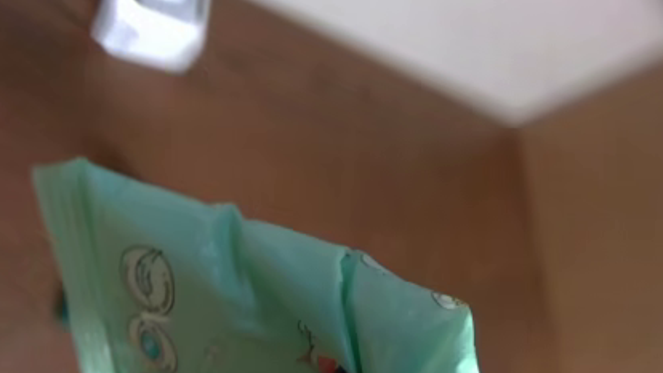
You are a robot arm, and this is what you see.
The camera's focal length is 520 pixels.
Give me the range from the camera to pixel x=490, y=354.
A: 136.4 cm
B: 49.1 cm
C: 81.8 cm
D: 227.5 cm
C
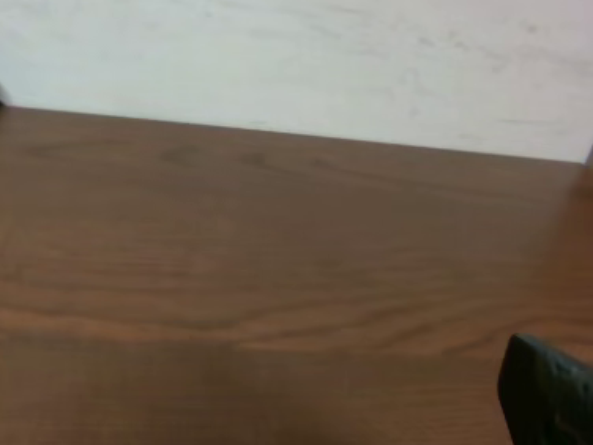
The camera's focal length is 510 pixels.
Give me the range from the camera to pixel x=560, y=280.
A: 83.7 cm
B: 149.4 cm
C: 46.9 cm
C
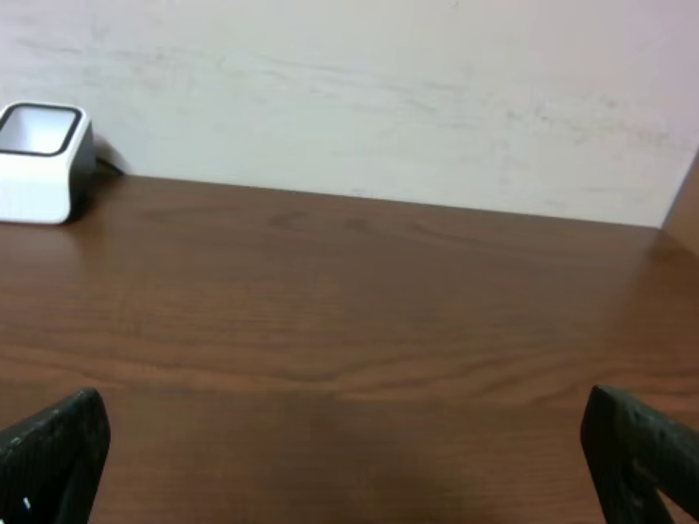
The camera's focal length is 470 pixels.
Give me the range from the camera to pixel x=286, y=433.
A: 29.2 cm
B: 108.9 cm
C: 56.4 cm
A
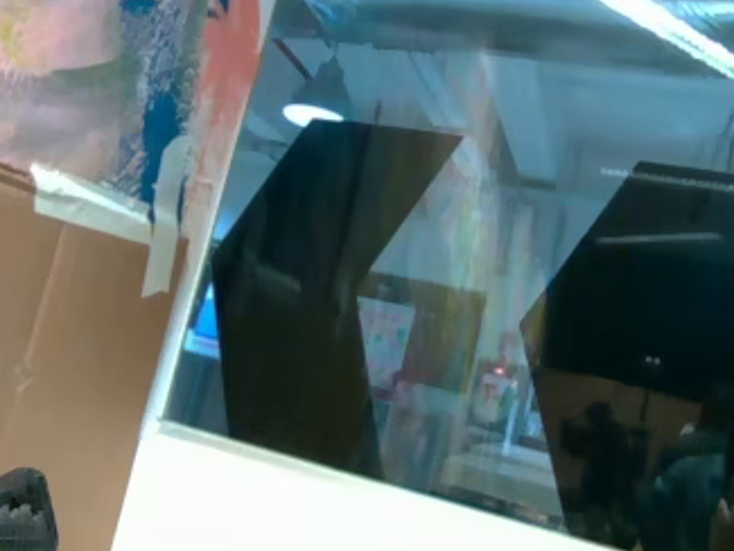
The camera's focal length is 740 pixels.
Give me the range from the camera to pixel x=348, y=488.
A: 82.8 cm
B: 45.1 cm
A
